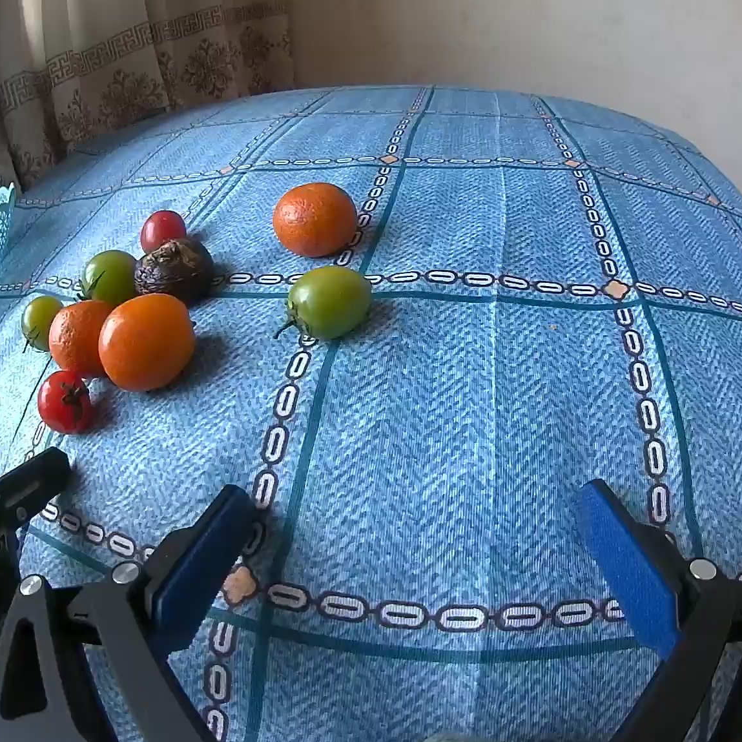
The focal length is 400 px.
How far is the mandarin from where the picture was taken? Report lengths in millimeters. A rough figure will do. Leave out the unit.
164
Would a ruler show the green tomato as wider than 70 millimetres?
No.
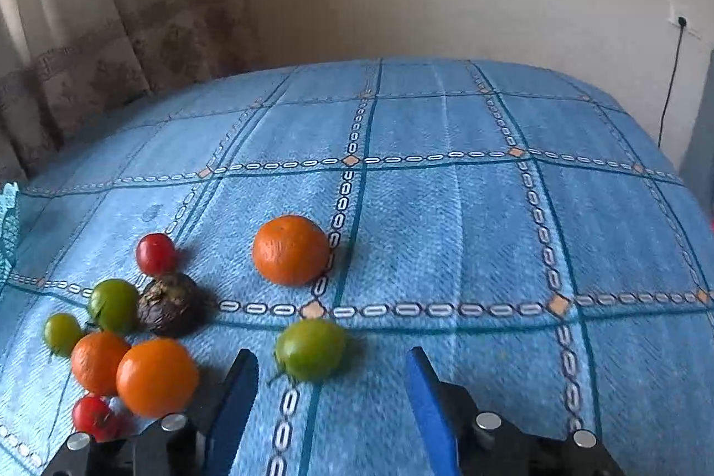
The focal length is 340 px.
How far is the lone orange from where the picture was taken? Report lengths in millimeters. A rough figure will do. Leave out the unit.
168
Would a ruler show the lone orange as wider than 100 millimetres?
No.
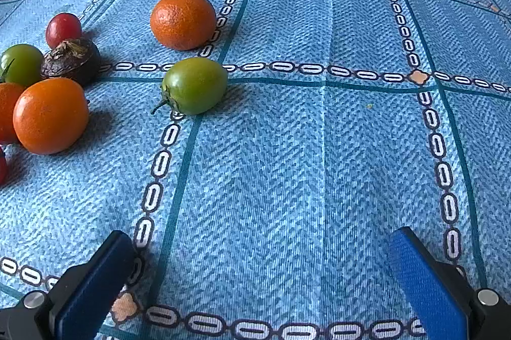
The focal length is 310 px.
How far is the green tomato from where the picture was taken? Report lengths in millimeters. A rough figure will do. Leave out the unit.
136
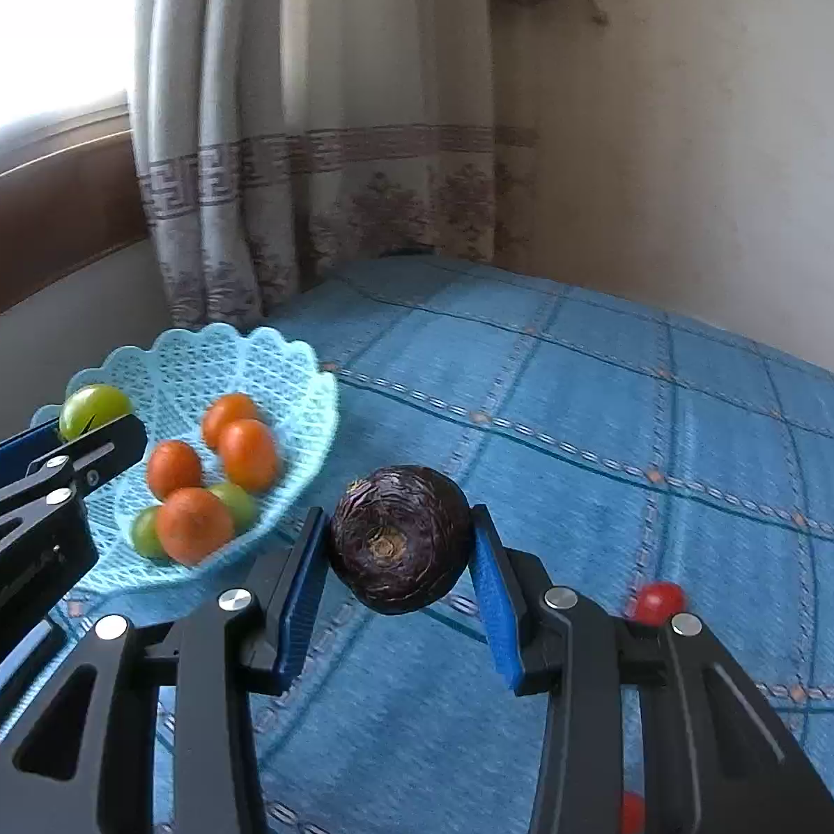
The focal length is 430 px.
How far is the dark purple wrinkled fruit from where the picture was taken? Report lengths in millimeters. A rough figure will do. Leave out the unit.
106
